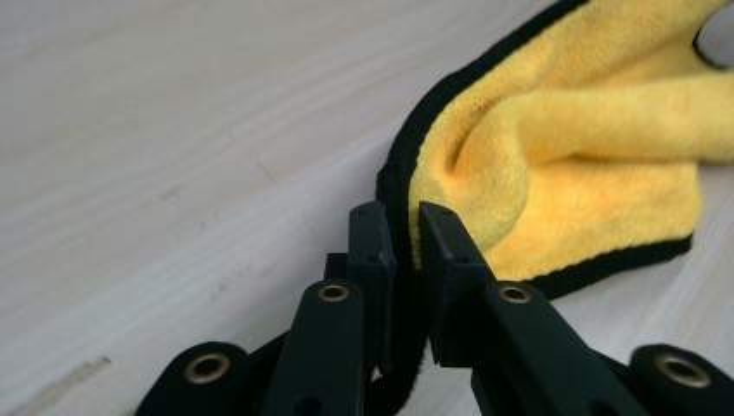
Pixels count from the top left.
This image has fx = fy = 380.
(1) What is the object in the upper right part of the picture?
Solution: A yellow cloth with black edging
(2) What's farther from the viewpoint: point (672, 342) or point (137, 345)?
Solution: Comparing how far point (672, 342) and point (137, 345) are from the camera, the farther is point (672, 342).
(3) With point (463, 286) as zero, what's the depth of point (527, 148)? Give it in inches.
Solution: How much farther point (527, 148) is than point (463, 286) from the camera: 4.3 in.
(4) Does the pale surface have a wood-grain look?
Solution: Yes, the pale surface has faint streaks like wood grain.
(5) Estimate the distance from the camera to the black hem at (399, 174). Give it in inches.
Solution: The black hem at (399, 174) is at a depth of 4.8 in.
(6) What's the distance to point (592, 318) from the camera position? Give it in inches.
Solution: Point (592, 318) has a depth from the camera of 6.9 in.
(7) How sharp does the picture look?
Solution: The picture looks slightly soft, without crisp fine detail.
